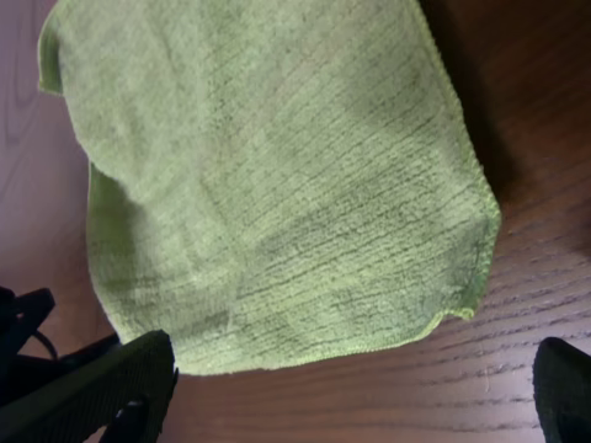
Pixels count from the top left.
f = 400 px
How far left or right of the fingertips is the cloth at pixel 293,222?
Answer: 3 cm to the left
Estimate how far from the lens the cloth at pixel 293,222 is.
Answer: 18 cm
